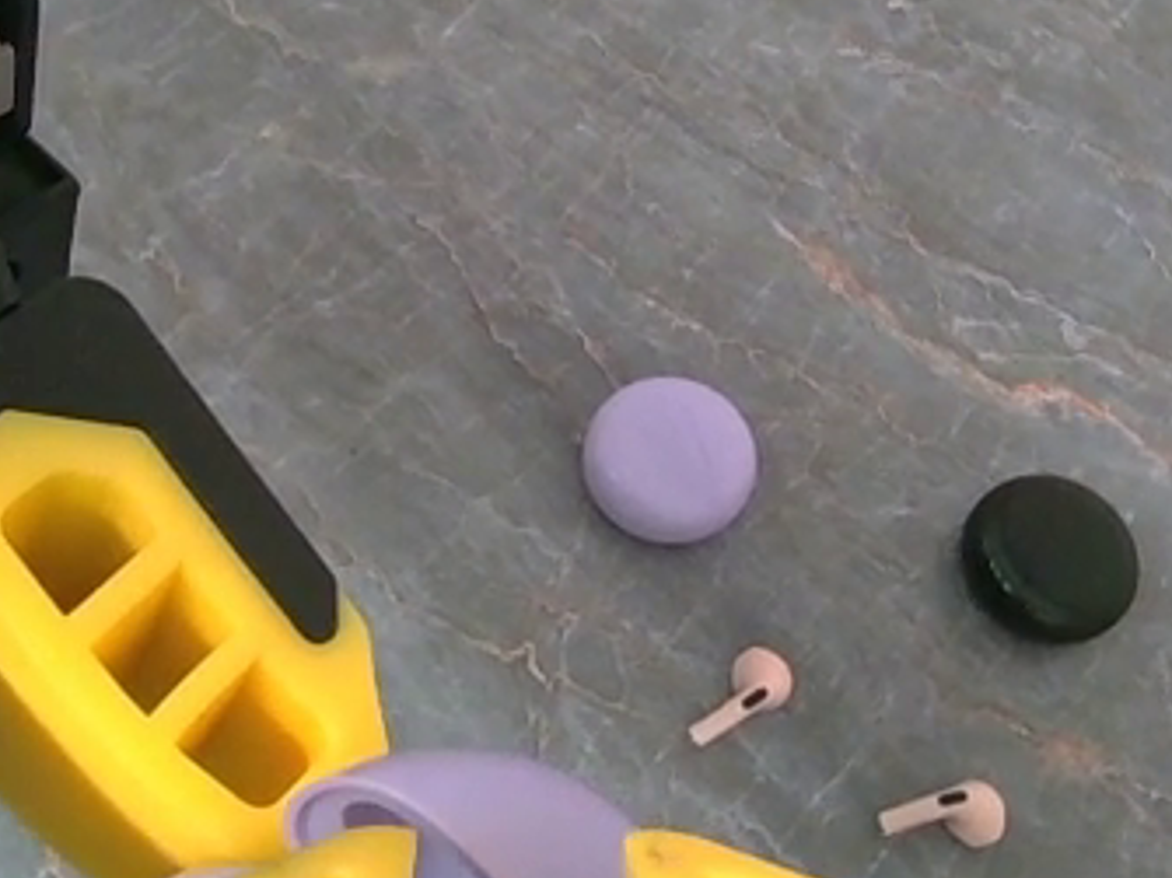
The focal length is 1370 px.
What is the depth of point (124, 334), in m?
0.119
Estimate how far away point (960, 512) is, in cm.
40.6
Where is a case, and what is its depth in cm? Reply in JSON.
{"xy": [484, 834], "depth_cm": 10.1}
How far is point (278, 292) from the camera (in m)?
0.423
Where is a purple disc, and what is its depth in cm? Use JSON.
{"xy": [669, 459], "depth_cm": 38.5}
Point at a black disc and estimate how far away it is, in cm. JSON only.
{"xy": [1047, 557], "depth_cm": 38.0}
